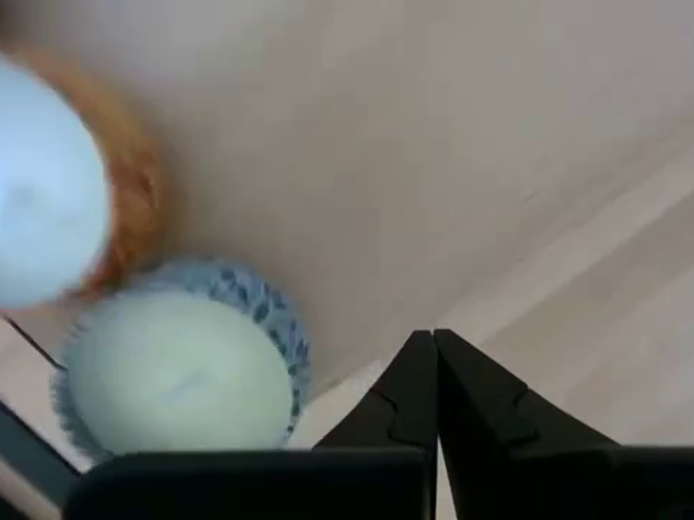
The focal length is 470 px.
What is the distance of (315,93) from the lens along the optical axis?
131mm

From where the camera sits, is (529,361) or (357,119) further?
(529,361)

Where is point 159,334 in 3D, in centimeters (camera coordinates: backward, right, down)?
(-10.9, -4.2, 1.7)

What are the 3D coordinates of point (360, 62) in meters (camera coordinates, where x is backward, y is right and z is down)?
(-0.129, 0.004, -0.054)

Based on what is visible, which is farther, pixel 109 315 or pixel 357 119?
pixel 357 119

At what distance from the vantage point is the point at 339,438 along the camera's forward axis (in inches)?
2.40

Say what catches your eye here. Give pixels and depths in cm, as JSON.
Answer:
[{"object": "blue patterned tin", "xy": [178, 379], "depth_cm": 11.2}, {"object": "orange-brown tin", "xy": [5, 172], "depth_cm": 10.0}]

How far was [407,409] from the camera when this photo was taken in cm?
6.7

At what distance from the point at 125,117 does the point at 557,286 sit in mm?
280

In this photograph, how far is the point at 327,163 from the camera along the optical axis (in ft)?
0.447

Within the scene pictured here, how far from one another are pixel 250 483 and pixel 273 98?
0.114 metres

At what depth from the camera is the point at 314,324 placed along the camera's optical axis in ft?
0.491

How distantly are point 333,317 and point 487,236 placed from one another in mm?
55

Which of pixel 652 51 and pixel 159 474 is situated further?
pixel 652 51

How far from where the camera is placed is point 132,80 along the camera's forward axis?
12.9 cm

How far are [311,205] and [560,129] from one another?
7.7 centimetres

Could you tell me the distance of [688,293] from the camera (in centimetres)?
30.8

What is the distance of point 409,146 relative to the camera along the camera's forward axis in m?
0.135
